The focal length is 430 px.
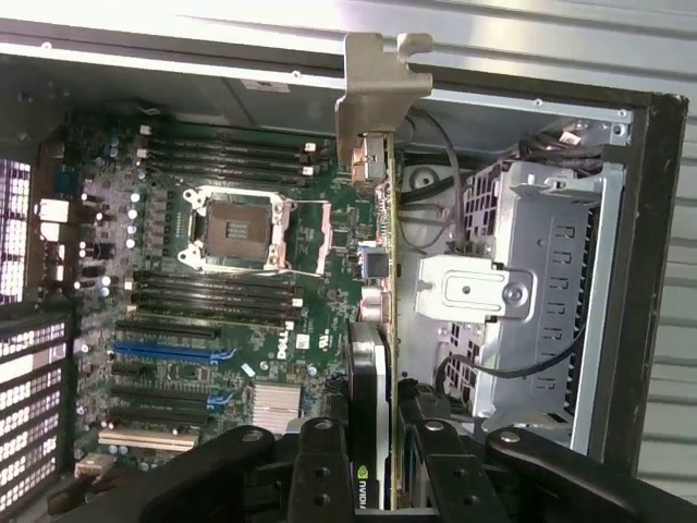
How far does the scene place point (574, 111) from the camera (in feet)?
0.806

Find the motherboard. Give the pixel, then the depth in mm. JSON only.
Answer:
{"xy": [218, 283], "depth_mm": 388}

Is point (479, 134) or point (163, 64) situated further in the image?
point (479, 134)

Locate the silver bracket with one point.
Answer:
[376, 98]

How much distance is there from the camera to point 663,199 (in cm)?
24.8

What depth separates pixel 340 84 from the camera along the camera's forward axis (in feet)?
0.789

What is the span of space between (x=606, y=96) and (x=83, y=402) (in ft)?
1.565

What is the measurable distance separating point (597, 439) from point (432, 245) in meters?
0.206

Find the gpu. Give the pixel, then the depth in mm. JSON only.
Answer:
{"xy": [370, 371], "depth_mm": 136}

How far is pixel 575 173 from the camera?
29.8 cm

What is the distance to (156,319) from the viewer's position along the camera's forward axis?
38.9 cm

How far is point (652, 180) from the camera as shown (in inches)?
9.71

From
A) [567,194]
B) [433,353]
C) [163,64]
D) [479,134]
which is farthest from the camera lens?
[433,353]

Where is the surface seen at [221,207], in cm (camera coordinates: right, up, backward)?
(-11.3, 5.3, -38.5)

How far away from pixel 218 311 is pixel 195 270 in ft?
0.138

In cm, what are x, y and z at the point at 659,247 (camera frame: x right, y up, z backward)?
(18.3, 1.1, -24.8)

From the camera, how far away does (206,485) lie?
86 mm

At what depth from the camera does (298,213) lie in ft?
1.274

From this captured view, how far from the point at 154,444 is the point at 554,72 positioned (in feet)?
1.655

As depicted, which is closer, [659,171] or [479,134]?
[659,171]
